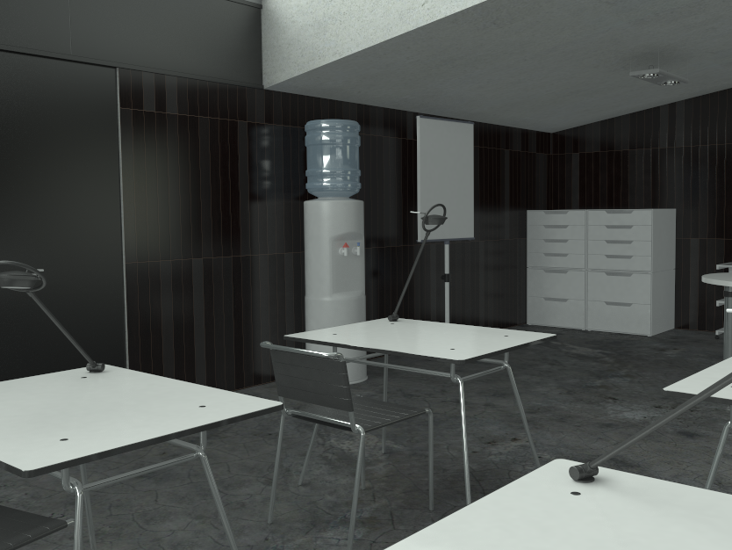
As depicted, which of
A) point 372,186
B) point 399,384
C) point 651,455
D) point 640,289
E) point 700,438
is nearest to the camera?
point 651,455

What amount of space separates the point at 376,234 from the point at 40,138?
2.72 meters

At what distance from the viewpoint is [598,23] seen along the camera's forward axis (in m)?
4.65

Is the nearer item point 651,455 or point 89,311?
point 651,455

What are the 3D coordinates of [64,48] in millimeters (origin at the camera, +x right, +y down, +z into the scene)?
(-1600, -1201, 4152)

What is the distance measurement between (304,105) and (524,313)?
11.7 feet

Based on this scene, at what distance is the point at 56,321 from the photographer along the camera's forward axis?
7.49 ft

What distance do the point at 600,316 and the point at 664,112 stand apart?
2067mm

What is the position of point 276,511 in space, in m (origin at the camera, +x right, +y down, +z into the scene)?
(-0.35, 0.93, 3.08)

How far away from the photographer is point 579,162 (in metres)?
8.01

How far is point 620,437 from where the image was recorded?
3976 mm

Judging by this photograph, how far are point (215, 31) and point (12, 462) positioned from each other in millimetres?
3782

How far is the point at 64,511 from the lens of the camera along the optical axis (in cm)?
312

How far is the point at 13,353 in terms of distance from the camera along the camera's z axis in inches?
159

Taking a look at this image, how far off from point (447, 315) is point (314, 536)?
139 inches

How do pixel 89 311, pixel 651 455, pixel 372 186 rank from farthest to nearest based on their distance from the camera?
pixel 372 186 > pixel 89 311 > pixel 651 455

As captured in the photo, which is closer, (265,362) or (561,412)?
(561,412)

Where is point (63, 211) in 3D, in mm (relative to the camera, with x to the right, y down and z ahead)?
(-1615, -341, 4199)

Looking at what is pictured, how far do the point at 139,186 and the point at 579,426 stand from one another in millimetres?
2811

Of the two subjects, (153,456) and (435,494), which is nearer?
(435,494)

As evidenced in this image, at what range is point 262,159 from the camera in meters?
5.21

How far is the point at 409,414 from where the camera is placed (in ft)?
9.55

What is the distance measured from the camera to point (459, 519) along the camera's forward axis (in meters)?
1.30
